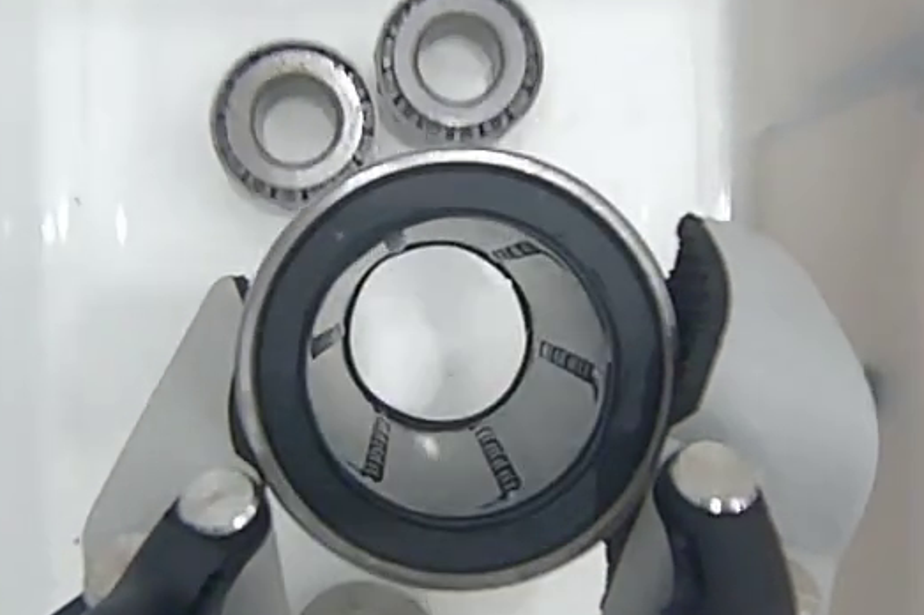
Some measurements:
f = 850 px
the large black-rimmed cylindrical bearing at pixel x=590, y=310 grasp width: 5 centimetres
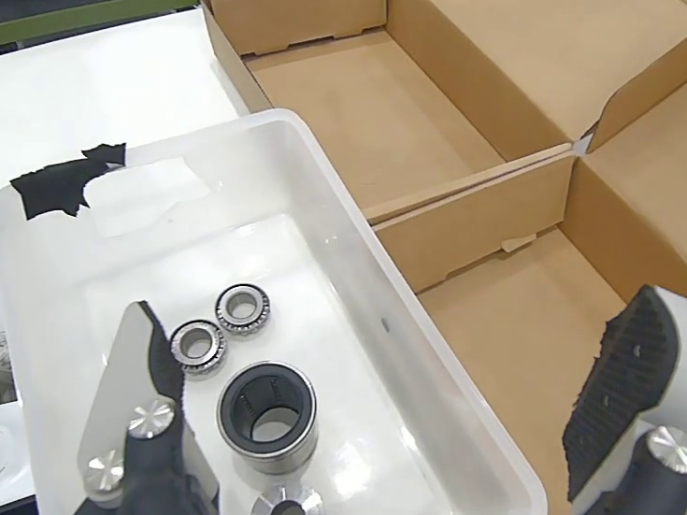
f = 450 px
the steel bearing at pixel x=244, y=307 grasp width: 4 centimetres
